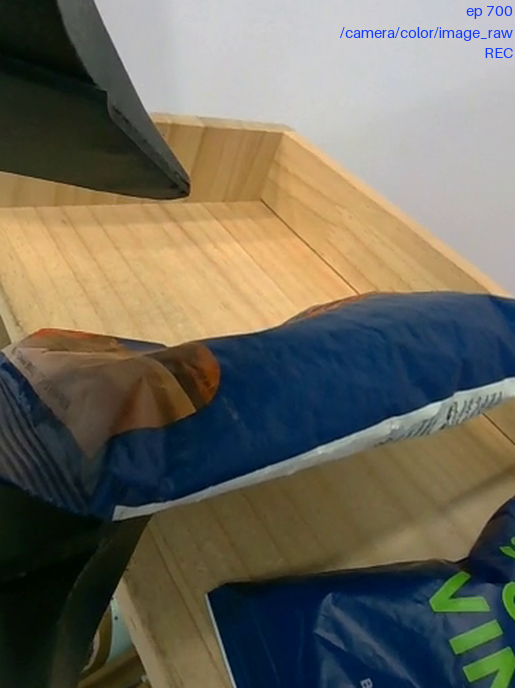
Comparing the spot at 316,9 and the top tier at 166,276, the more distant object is the spot at 316,9.
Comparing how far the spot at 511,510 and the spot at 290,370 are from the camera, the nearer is the spot at 290,370.
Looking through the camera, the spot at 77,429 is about 8 centimeters away.
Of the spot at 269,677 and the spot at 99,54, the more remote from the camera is the spot at 269,677.
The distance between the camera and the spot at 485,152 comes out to 37 centimeters.
